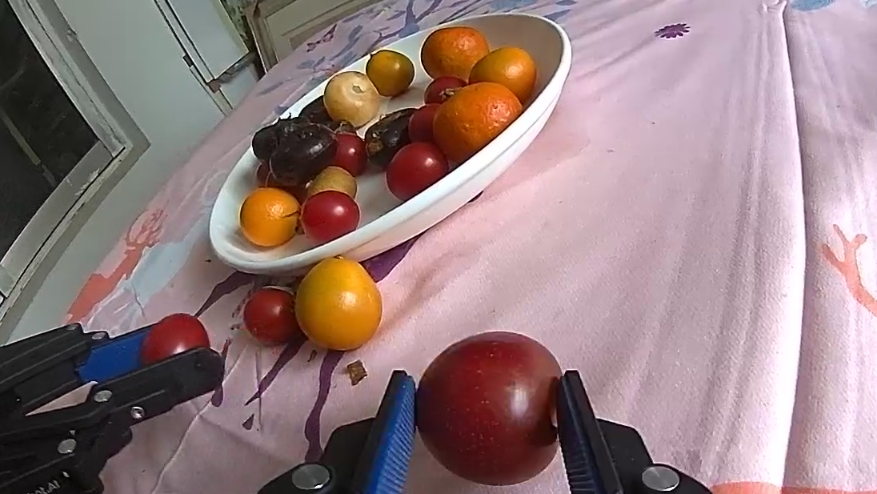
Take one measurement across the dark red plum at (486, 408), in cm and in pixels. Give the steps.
Physical size ≈ 3.9 cm
Edge pixels: (483, 485), (491, 331)
Size in pixels = √((491 − 483)² + (485 − 331)²) = 154 px
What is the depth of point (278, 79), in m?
0.61
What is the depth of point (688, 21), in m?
0.31
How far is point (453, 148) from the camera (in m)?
0.23
